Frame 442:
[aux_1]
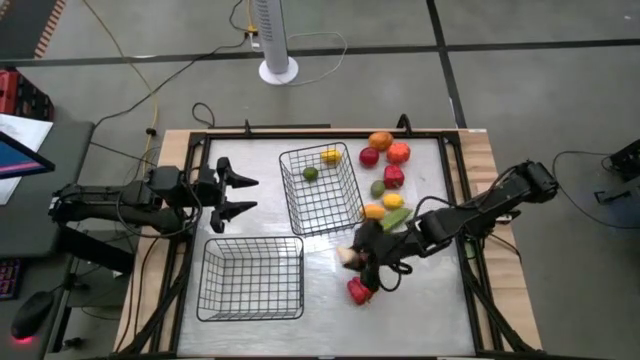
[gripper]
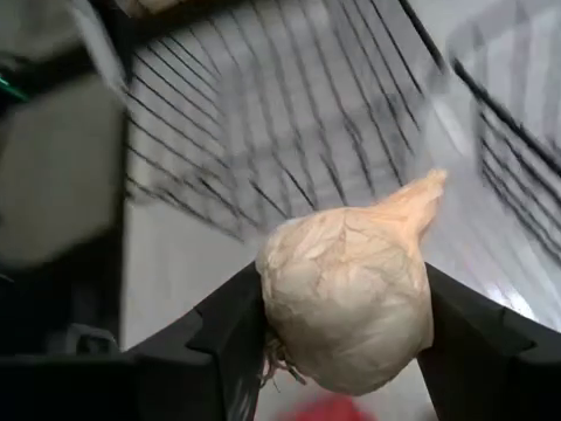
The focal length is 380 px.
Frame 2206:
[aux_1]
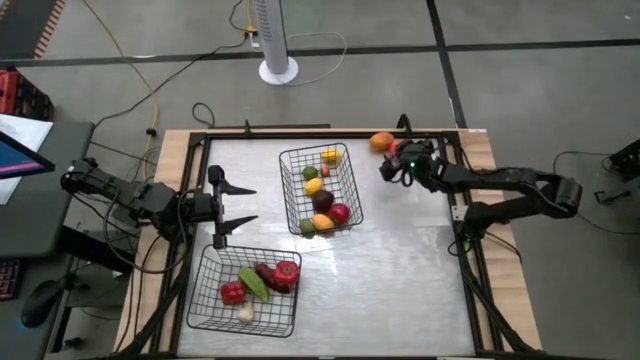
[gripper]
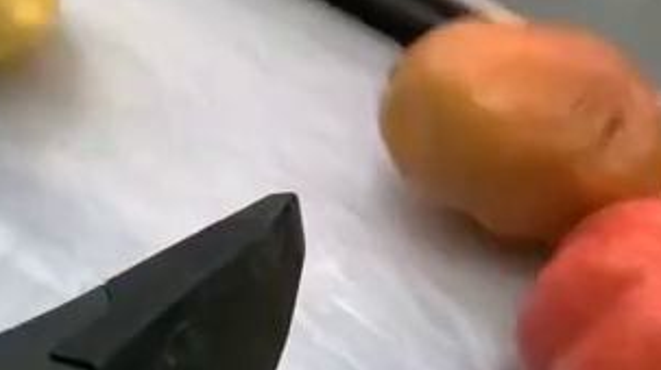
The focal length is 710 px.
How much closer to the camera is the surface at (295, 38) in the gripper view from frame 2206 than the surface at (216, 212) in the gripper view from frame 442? 0.115 meters
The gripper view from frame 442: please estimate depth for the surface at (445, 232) 0.300 meters
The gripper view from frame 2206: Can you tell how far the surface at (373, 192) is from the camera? 0.244 meters
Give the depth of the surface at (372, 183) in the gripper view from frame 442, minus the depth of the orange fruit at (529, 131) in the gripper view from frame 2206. 0.157 meters
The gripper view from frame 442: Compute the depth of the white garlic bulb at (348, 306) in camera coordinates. 0.078 meters
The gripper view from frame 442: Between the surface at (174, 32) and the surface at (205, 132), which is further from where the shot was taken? the surface at (174, 32)
